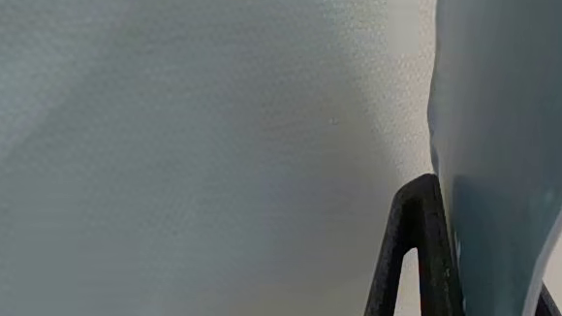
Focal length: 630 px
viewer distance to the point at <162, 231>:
17 centimetres
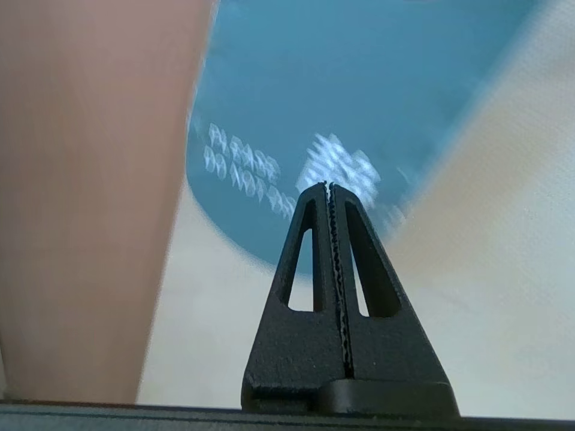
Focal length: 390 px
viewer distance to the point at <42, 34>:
35 centimetres
